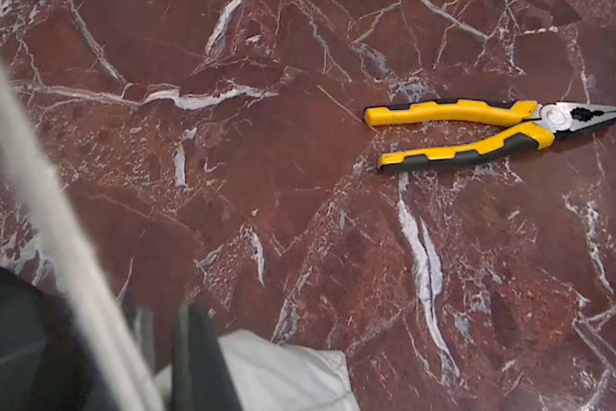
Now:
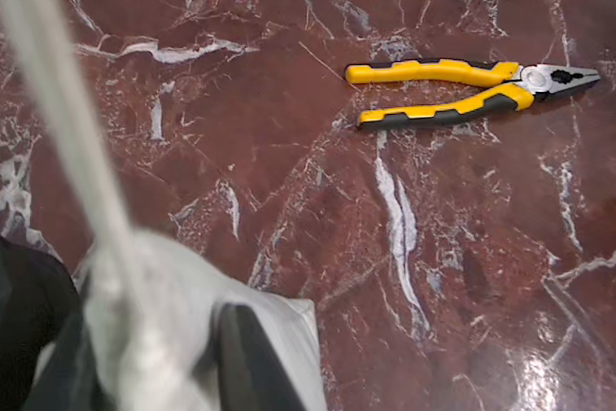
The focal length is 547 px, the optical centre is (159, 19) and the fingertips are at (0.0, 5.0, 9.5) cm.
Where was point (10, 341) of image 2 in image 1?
[50, 390]
